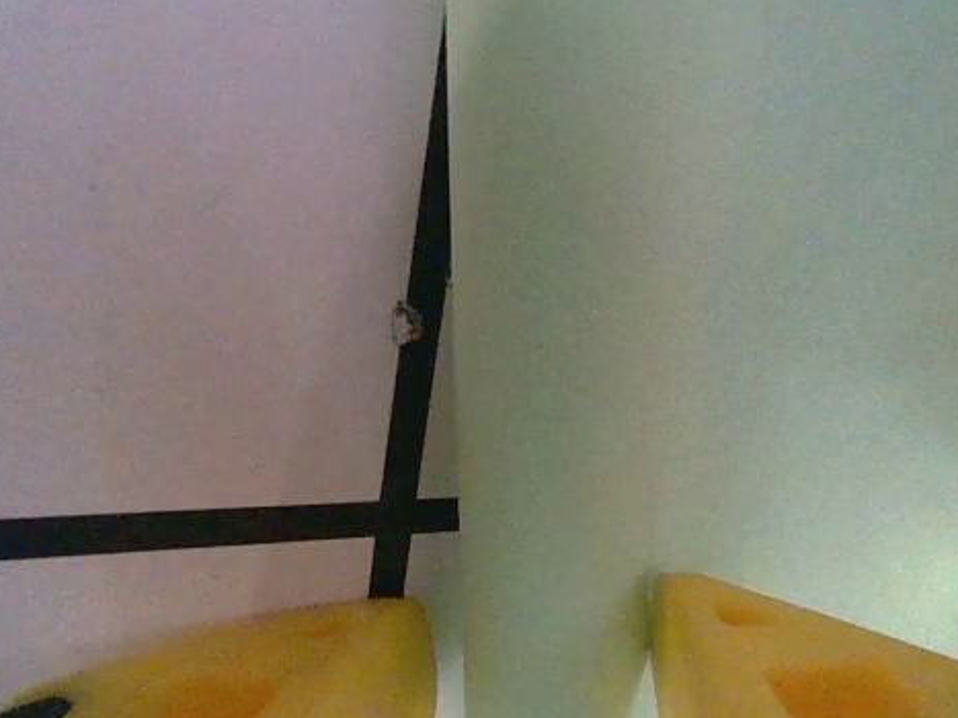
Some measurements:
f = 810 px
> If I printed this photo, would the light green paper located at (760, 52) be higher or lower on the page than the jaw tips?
higher
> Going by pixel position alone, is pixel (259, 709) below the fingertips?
yes
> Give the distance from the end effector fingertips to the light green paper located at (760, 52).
0.07 m
